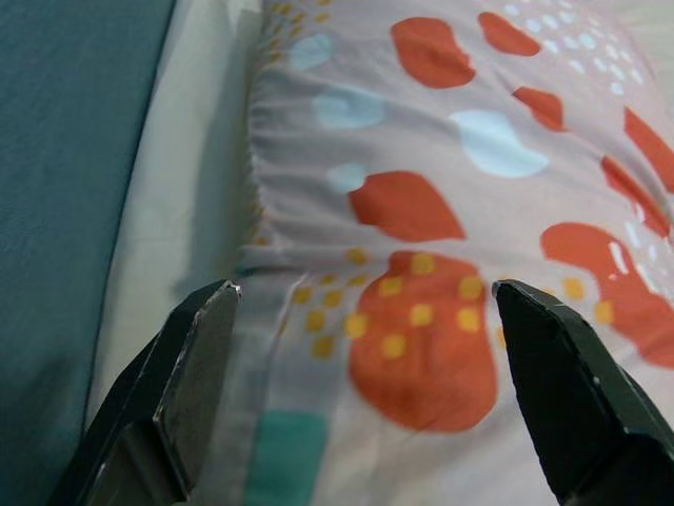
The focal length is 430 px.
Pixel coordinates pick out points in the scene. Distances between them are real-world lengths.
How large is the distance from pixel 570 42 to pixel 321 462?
331 millimetres

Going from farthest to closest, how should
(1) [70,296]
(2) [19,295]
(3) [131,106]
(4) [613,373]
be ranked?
1. (3) [131,106]
2. (1) [70,296]
3. (2) [19,295]
4. (4) [613,373]

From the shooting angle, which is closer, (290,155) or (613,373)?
(613,373)

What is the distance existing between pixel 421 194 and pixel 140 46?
317 mm

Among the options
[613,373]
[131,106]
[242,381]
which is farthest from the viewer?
[131,106]

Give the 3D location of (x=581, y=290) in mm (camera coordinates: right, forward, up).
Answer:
(112, 198, -17)

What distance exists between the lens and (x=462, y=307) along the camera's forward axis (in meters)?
0.18

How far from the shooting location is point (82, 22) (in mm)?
262

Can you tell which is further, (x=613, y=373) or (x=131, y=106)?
(x=131, y=106)

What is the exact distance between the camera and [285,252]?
0.21m

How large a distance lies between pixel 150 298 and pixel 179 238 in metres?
0.05

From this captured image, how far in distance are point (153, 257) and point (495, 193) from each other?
0.25m

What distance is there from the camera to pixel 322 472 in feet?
0.49

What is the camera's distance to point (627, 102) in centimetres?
27.3

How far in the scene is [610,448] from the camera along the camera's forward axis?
2.64 inches

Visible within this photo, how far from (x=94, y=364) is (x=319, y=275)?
0.614ft

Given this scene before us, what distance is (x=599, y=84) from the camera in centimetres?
28.2

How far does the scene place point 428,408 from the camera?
0.507 ft

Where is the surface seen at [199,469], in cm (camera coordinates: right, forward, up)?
(-2.7, 8.0, -4.1)

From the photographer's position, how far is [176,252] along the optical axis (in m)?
0.33

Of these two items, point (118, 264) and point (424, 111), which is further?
point (118, 264)

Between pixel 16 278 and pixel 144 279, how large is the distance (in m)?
0.11

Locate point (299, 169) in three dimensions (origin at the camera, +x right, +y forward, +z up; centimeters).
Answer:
(-2.3, 23.9, 4.8)
